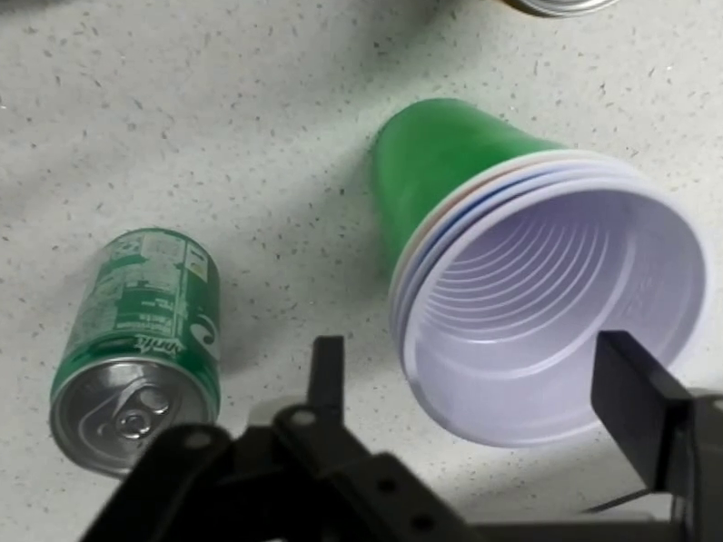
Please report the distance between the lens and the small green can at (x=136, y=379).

about 223 millimeters

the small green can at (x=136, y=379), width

about 57 millimeters

